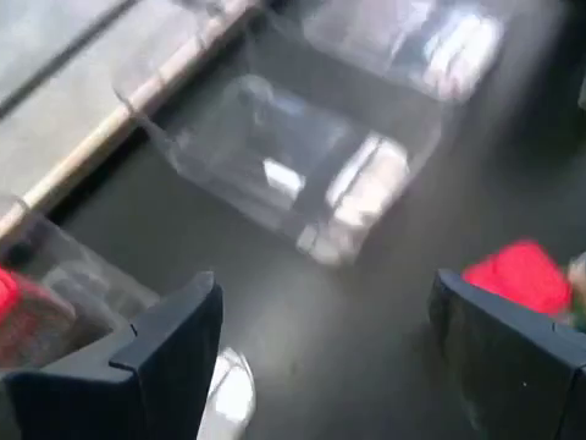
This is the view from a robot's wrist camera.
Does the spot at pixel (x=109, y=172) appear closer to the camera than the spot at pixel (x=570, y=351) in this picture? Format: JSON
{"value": false}
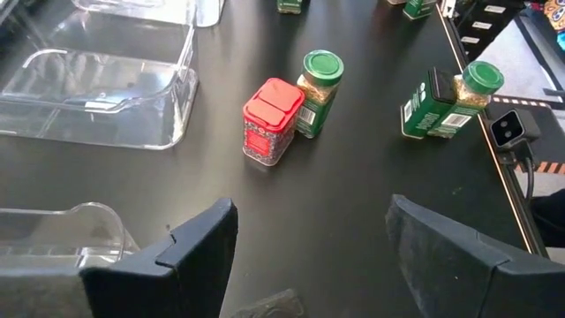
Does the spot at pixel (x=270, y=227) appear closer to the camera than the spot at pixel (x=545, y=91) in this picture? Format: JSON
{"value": true}
